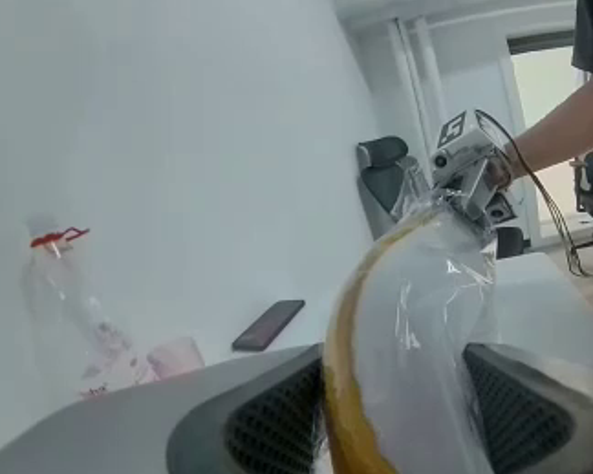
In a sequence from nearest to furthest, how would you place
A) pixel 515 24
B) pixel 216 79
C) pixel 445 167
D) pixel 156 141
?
pixel 445 167
pixel 156 141
pixel 216 79
pixel 515 24

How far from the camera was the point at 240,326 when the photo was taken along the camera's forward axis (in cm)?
56.5

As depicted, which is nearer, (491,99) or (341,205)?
(341,205)

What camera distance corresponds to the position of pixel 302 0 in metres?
1.04

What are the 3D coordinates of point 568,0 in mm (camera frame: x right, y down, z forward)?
(1985, -1948, 1010)

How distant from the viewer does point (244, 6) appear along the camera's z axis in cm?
67.3

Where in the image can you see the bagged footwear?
[405, 366]

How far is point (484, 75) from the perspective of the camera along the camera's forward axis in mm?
1527

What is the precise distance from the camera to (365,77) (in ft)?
6.19

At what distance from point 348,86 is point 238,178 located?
3.961 ft

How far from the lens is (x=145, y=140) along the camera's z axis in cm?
43.7

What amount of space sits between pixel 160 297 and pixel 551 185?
259.9cm

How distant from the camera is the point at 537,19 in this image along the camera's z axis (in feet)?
3.99

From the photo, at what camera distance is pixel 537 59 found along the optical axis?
1.40 meters

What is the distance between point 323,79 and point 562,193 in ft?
7.09

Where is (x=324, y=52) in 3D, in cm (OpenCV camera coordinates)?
(8.7, -90.9, 121.4)

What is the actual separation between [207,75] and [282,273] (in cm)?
48.2

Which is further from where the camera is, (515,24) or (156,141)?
(515,24)
